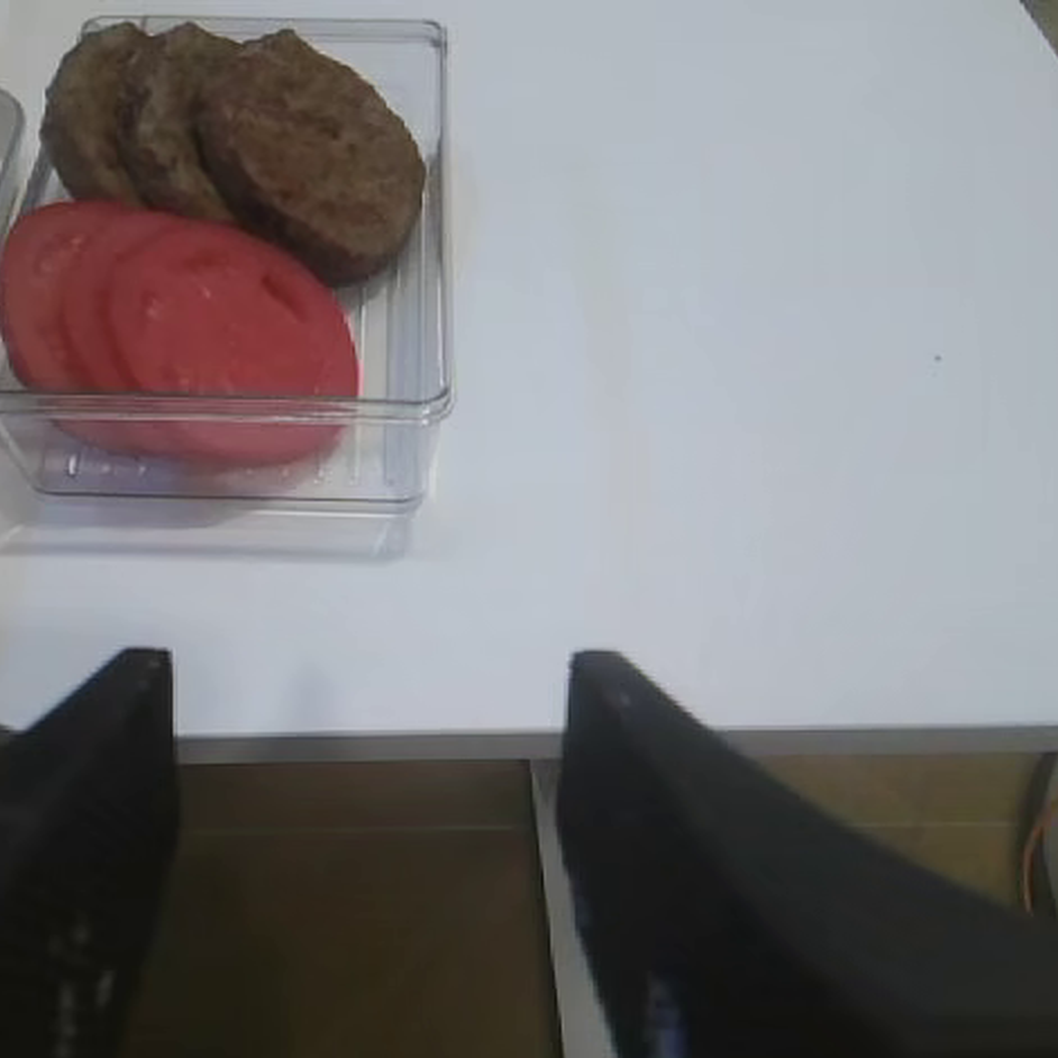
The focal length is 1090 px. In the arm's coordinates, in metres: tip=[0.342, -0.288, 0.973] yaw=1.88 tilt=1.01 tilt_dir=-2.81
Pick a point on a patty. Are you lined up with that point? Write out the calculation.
Patty: at (315, 167)
Where the gripper would land, going straight down: (391, 1022)
Gap right in the picture ≈ -0.020 m
Gap up in the picture ≈ 0.245 m
Picture right, in the arm's axes = (cos(yaw), sin(yaw)) = (cos(1.88), sin(1.88)) = (-0.304, 0.953)
Picture up, in the arm's axes = (-sin(yaw), cos(yaw)) = (-0.953, -0.304)
Move = gap right * picture right + gap up * picture up = -0.020 * (-0.304, 0.953) + 0.245 * (-0.953, -0.304) = (-0.227, -0.094) m
New position = tip + move = (0.342, -0.288) + (-0.227, -0.094) = (0.115, -0.382) m
Distance to move = sqrt((-0.227)^2 + (-0.094)^2) = 0.246 m
Lined up (within 0.02 m)? 0.246 >= 0.02, so no
